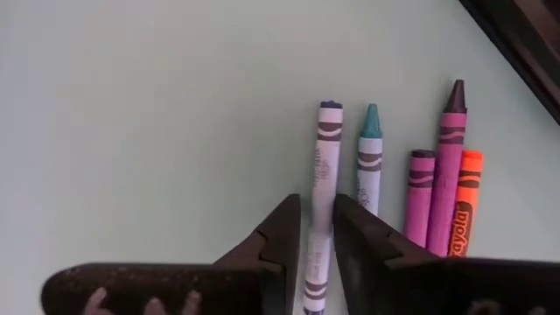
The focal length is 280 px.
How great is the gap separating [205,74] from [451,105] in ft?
0.27

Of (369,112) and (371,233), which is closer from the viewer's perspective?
(371,233)

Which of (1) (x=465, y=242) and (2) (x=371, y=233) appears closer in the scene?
(2) (x=371, y=233)

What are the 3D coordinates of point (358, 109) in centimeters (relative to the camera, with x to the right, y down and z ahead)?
(2.5, -1.7, 9.7)

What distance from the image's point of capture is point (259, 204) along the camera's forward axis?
100 mm

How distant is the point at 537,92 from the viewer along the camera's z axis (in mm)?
97

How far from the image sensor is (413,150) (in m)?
0.10

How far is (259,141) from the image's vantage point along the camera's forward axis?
0.10 metres

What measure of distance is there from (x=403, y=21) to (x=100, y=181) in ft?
0.39

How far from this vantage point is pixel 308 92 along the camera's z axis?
0.316 ft

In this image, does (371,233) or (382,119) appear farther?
(382,119)

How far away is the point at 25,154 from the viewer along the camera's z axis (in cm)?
9.6

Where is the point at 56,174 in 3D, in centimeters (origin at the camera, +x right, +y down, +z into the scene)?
(-7.9, 0.6, 9.7)

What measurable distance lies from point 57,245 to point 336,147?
104 millimetres

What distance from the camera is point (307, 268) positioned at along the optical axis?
10.1 centimetres

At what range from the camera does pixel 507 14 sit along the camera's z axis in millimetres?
92

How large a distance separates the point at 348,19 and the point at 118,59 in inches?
3.06

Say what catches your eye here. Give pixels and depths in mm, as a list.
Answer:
- crayon (319, 189): 96 mm
